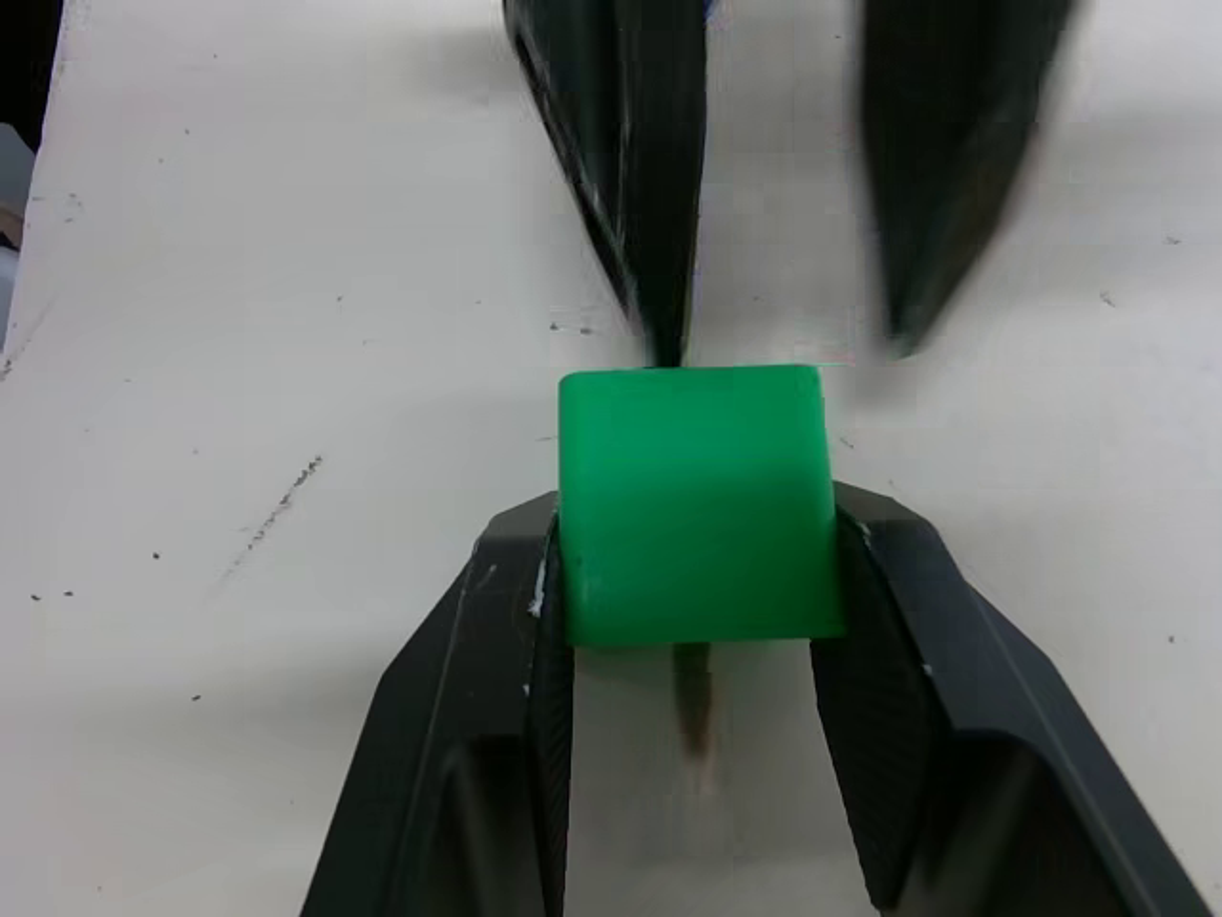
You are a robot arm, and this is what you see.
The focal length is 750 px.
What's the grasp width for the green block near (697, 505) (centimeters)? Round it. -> The green block near (697, 505) is approximately 3 centimeters in width.
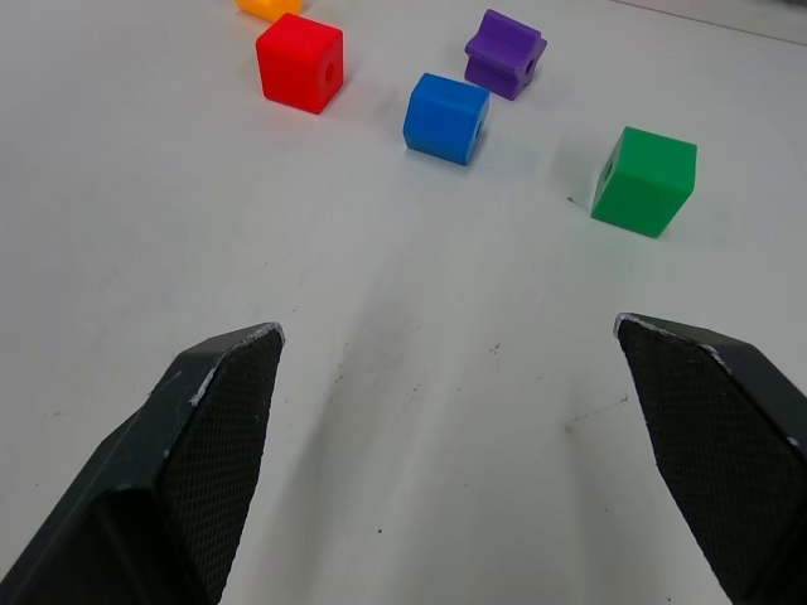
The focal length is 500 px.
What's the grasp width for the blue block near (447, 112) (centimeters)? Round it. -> The blue block near (447, 112) is approximately 3 centimeters in width.
